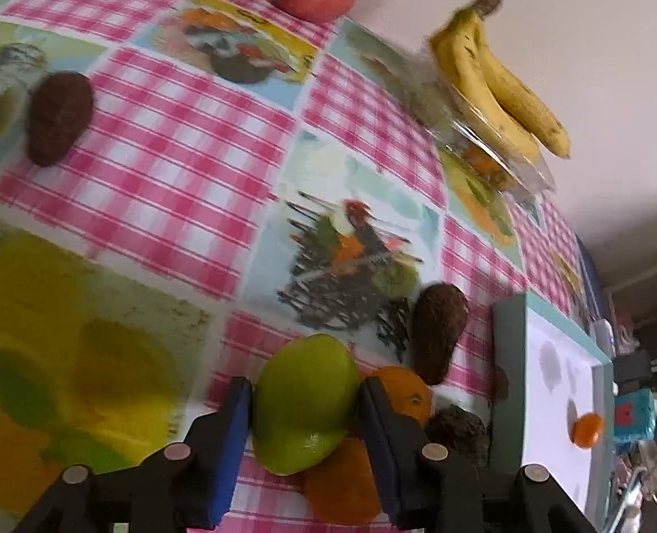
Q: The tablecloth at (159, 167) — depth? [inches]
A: 5.6 inches
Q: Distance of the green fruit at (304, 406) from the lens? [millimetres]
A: 100 millimetres
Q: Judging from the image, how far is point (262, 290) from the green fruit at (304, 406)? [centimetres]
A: 6.3 centimetres
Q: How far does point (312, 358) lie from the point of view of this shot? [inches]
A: 4.3 inches
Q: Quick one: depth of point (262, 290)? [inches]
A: 5.9 inches
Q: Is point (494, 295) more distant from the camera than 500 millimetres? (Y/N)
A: N
